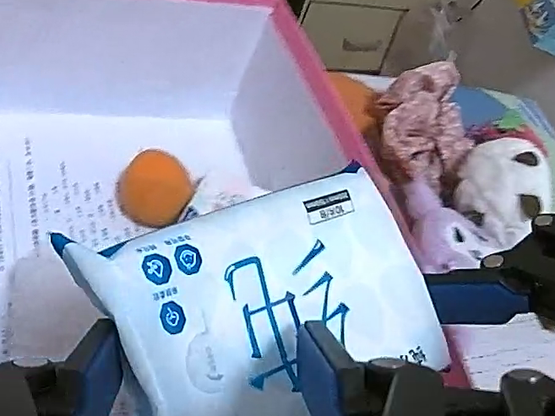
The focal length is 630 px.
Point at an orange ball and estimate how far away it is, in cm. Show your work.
Location: (155, 190)
Opposite edges: (133, 220), (175, 158)
Size in the image = √((175 - 133)² + (220 - 158)²) = 75 px
Actual size ≈ 4.3 cm
Depth = focal length × actual size / size in the image = 630 × 4.3 / 75 = 36.1 cm
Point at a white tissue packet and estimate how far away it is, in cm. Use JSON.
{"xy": [206, 300], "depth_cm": 15.1}
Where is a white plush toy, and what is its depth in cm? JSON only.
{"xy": [506, 175], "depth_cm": 39.7}
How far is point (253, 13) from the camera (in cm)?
37.9
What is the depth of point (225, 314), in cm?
15.2
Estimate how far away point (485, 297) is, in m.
0.18
